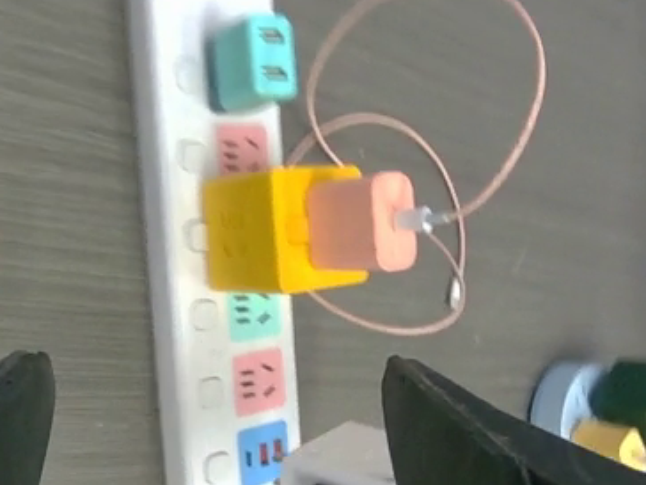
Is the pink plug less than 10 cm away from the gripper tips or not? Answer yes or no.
No.
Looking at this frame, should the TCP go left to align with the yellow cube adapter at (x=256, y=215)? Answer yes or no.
No.
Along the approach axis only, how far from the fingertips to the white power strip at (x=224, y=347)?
13.6 cm.
